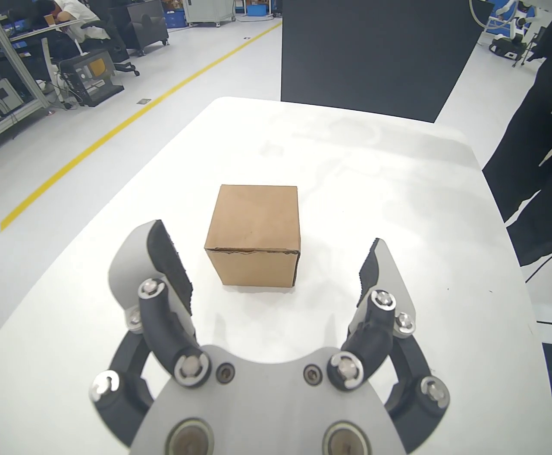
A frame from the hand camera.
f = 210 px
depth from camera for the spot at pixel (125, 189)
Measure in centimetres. Close to 34.2 cm.
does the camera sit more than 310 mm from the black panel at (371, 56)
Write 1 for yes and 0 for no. 1
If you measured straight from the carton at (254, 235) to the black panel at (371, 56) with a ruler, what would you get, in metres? They're about 1.010 m apart.
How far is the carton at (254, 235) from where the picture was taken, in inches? Its depth is about 7.1 in.
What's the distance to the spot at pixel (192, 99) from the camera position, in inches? Roughly 80.9 in from the viewpoint.
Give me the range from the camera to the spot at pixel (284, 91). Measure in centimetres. Looks like 100.3 cm.
